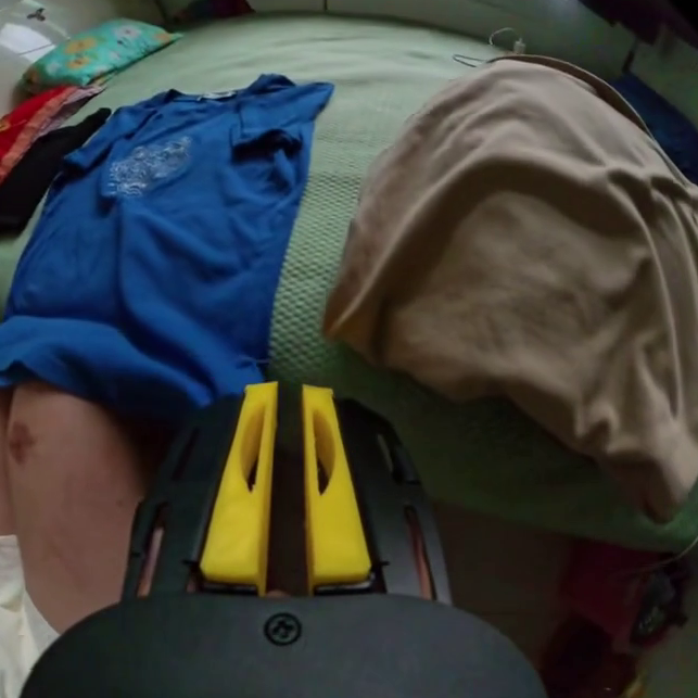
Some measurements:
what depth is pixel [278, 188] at Approximately 33.7 cm.
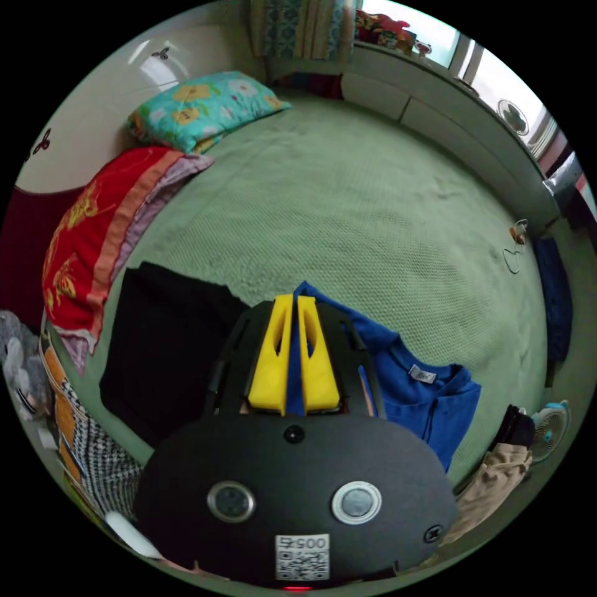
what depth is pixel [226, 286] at Approximately 25.9 cm.
